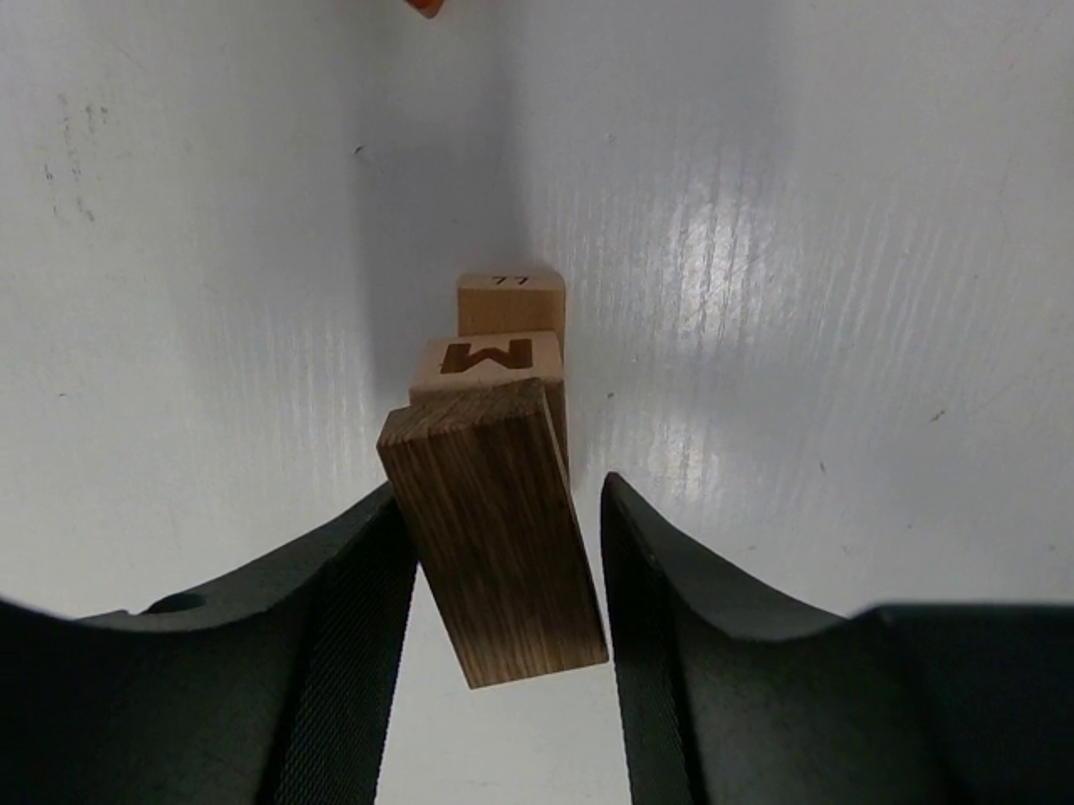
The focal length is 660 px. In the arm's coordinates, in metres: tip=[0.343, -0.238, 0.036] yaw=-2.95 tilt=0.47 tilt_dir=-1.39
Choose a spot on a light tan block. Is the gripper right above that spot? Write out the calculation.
Light tan block: at (497, 302)
Going straight down, the gripper lands at: (508, 484)
Offset right in the image ≈ -0.003 m
Offset up in the image ≈ 0.038 m
Image right, in the arm's axes = (cos(yaw), sin(yaw)) = (cos(-2.95), sin(-2.95)) = (-0.982, -0.190)
Image up, in the arm's axes = (-sin(yaw), cos(yaw)) = (0.190, -0.982)
Move = offset right · image right + offset up · image up = -0.003 · (-0.982, -0.190) + 0.038 · (0.190, -0.982) = (0.010, -0.037) m
New position = tip + move = (0.343, -0.238) + (0.010, -0.037) = (0.353, -0.275) m
Length of the move = √(0.010² + (-0.037)²) = 0.038 m
Lined up (within 0.02 m)? 0.038 ≥ 0.02, so no
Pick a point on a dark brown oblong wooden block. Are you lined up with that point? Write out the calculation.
Dark brown oblong wooden block: at (472, 460)
Going straight down, the gripper lands at: (508, 484)
Offset right in the image ≈ -0.005 m
Offset up in the image ≈ 0.022 m
Image right, in the arm's axes = (cos(yaw), sin(yaw)) = (cos(-2.95), sin(-2.95)) = (-0.982, -0.190)
Image up, in the arm's axes = (-sin(yaw), cos(yaw)) = (0.190, -0.982)
Move = offset right · image right + offset up · image up = -0.005 · (-0.982, -0.190) + 0.022 · (0.190, -0.982) = (0.009, -0.021) m
New position = tip + move = (0.343, -0.238) + (0.009, -0.021) = (0.352, -0.259) m
Length of the move = √(0.009² + (-0.021)²) = 0.023 m
Lined up (within 0.02 m)? 0.023 ≥ 0.02, so no
